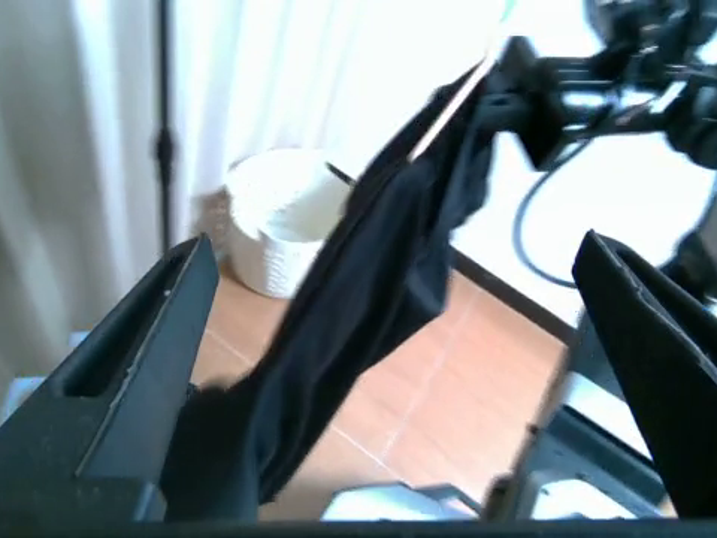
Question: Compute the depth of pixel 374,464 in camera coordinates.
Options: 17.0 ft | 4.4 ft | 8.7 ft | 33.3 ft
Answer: 4.4 ft

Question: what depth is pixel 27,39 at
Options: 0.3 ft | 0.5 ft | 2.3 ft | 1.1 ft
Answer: 2.3 ft

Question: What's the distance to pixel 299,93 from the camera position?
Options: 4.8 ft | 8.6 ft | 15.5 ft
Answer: 4.8 ft

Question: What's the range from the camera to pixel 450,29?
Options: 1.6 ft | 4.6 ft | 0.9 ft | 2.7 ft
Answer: 4.6 ft

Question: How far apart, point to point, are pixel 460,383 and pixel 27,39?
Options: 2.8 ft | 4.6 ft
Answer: 4.6 ft

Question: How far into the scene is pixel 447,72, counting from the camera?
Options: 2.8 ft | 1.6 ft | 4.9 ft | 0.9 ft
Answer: 4.9 ft

